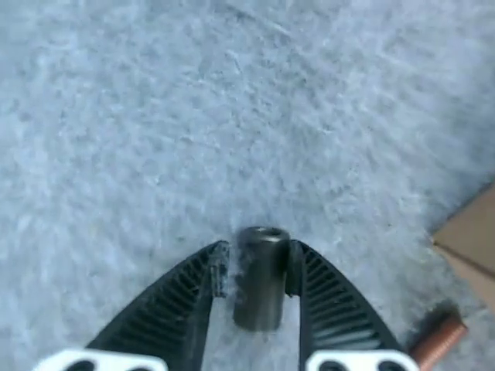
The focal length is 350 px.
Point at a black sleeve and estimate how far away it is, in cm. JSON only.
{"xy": [261, 278], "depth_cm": 11.6}
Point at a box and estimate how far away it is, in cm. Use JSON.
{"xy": [472, 231], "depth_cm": 11.2}
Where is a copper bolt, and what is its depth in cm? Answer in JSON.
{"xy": [436, 343], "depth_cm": 12.5}
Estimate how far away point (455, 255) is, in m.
0.11
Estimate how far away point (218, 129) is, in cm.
12.7
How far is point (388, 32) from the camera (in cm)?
12.3
